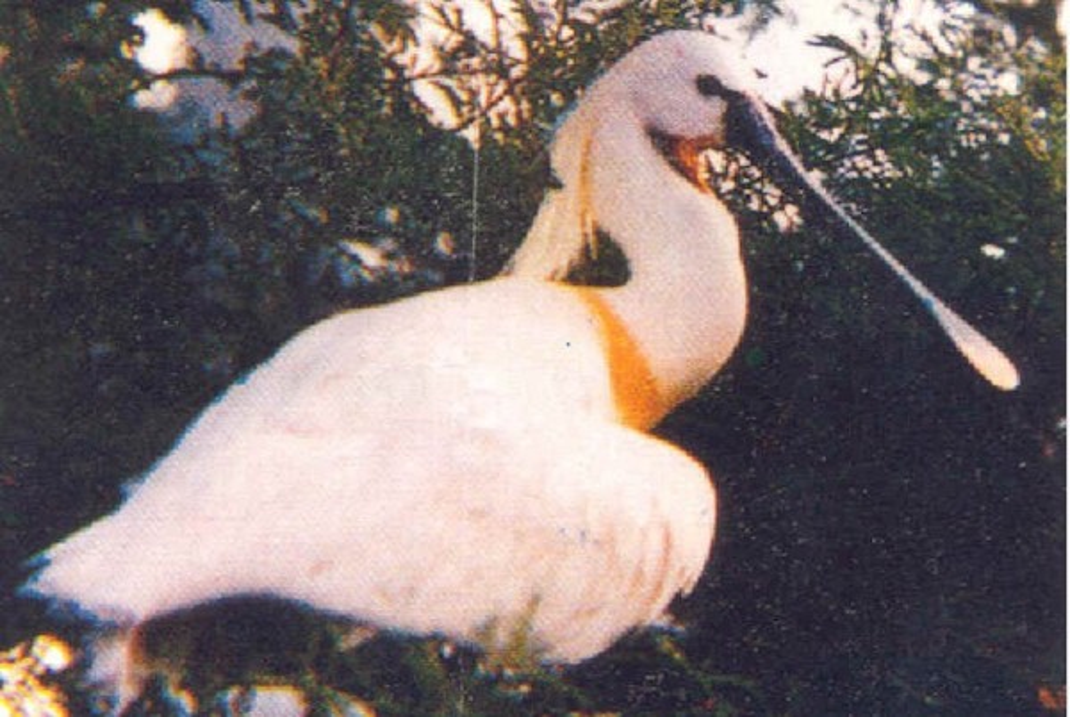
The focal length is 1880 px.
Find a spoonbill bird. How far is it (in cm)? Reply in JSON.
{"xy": [484, 416], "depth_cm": 97.3}
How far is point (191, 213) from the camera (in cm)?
108.4
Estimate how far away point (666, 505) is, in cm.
96.7
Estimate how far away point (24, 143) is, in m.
1.044
